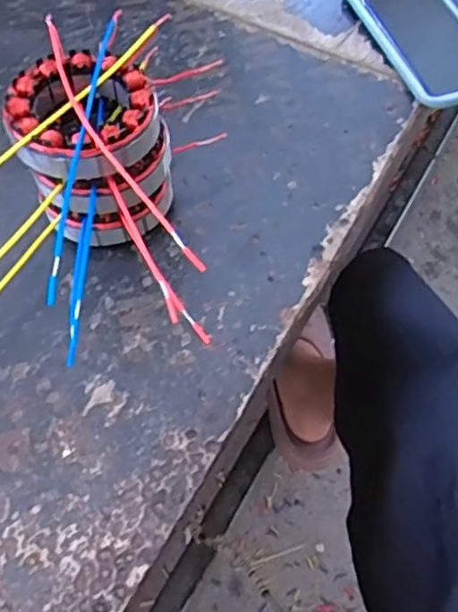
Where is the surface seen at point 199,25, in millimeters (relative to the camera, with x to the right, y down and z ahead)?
(-25, -243, 540)

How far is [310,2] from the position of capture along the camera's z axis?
55.3cm

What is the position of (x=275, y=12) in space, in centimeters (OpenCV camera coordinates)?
(4.1, -25.9, 54.8)

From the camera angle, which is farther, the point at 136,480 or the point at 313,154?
the point at 313,154

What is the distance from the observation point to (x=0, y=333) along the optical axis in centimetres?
40.1

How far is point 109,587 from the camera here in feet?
1.076

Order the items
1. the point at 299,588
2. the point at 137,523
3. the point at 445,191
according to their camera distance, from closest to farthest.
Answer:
the point at 137,523
the point at 299,588
the point at 445,191

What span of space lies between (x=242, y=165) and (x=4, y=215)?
174 millimetres

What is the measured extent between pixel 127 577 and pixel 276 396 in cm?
43.8

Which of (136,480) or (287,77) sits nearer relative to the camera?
(136,480)

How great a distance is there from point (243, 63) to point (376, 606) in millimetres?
455

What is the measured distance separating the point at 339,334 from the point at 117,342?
21.7 cm

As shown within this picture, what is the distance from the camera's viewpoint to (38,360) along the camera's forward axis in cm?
39.1

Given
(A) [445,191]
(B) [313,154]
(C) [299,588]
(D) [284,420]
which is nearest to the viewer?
(B) [313,154]

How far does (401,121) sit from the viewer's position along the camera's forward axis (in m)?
0.481

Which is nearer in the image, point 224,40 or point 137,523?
point 137,523

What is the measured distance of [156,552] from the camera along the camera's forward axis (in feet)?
1.102

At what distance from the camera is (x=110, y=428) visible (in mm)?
369

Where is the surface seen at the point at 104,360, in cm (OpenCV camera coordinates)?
(-7.6, 3.3, 39.0)

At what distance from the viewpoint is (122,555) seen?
335mm

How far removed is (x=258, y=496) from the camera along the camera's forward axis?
2.909 ft

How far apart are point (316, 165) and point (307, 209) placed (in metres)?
0.040

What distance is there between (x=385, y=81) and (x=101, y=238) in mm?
267
